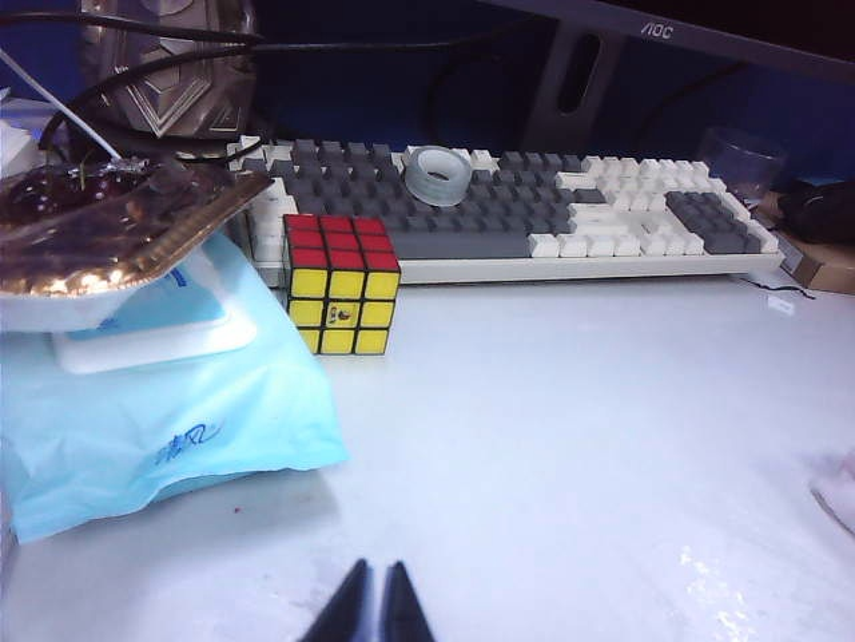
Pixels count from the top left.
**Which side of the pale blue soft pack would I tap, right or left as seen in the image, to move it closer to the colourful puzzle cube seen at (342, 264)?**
left

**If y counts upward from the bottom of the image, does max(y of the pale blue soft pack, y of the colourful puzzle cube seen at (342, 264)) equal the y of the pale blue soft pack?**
no

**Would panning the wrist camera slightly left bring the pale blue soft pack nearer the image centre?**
yes

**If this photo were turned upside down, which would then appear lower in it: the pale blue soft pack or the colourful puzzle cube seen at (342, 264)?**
the colourful puzzle cube

